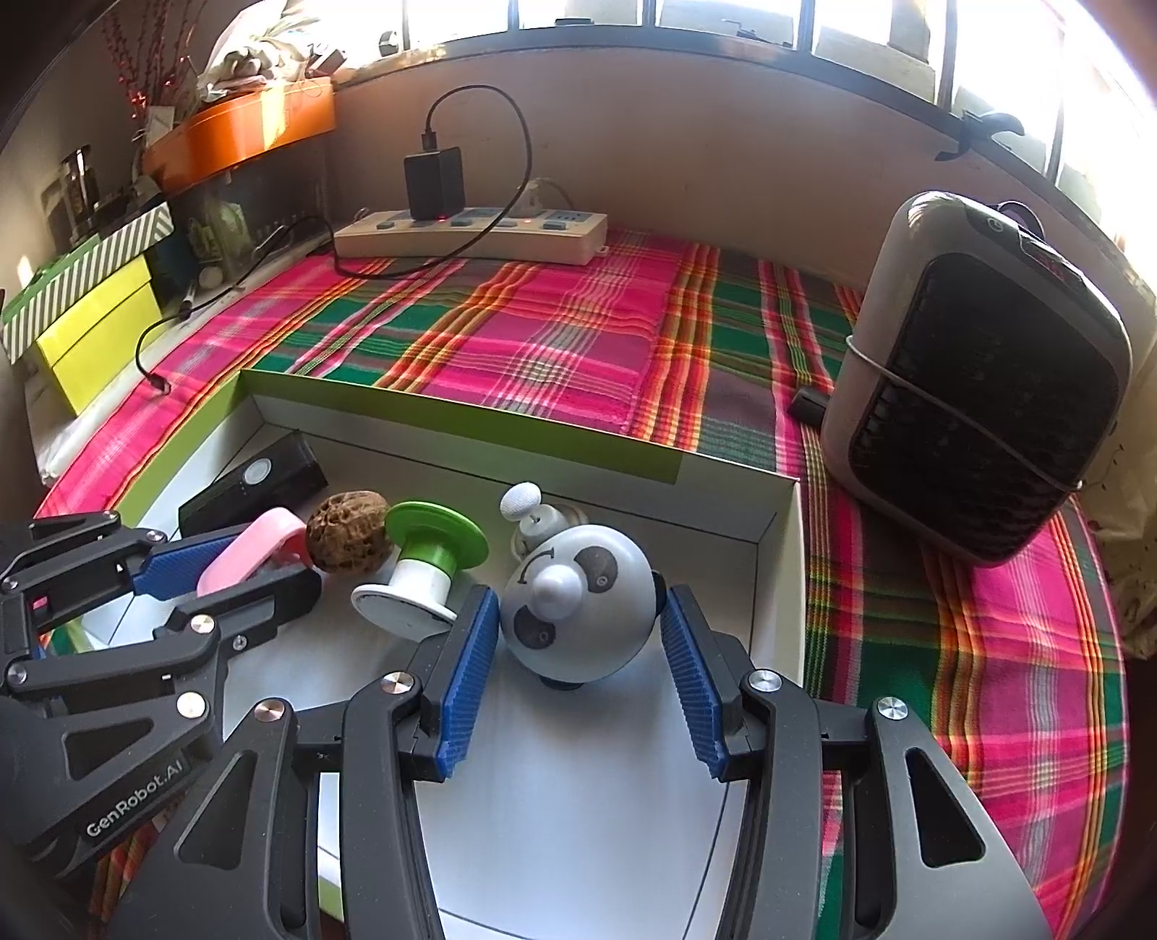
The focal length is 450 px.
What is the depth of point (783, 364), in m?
0.23
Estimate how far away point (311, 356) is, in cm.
22.6
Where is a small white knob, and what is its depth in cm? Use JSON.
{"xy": [556, 588], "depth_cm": 10.7}
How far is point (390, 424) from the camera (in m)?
0.16
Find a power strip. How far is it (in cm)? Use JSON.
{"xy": [560, 236], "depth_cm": 29.1}
